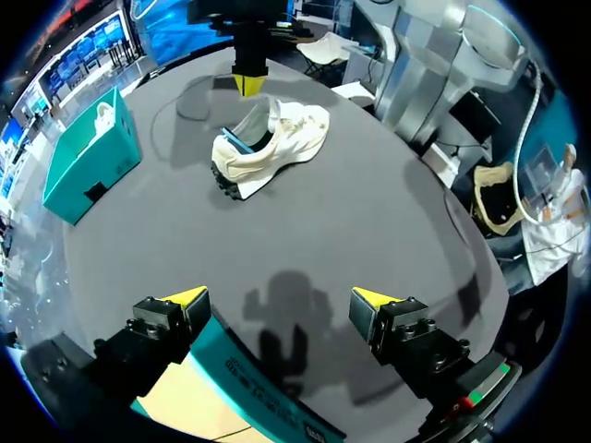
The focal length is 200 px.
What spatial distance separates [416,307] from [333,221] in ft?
0.94

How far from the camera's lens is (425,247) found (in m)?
0.34

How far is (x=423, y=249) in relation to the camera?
13.19 inches

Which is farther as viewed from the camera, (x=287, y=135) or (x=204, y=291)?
(x=287, y=135)

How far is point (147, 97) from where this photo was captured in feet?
1.66

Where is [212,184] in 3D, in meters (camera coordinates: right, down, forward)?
(-0.151, -0.073, 0.362)

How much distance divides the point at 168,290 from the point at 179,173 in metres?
0.24

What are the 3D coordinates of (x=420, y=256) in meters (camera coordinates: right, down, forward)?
(0.267, 0.071, 0.329)

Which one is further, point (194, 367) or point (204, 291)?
point (194, 367)

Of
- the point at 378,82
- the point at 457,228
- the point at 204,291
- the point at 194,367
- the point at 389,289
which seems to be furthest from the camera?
the point at 378,82

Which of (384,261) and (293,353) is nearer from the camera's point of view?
(293,353)

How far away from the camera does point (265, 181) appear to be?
0.36 meters

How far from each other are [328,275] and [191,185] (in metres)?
0.31

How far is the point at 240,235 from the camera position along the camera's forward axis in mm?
325

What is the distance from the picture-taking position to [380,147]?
43.5 cm

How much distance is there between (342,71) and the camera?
1694 millimetres

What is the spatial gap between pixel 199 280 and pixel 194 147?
302 mm

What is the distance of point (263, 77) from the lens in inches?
8.02

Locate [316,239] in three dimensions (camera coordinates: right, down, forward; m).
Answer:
(0.046, 0.032, 0.332)

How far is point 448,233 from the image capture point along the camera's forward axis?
13.88 inches

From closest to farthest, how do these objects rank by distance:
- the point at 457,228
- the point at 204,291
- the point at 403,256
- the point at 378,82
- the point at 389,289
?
the point at 204,291
the point at 389,289
the point at 403,256
the point at 457,228
the point at 378,82

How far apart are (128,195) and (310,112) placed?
0.45 metres

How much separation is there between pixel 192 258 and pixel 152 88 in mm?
802
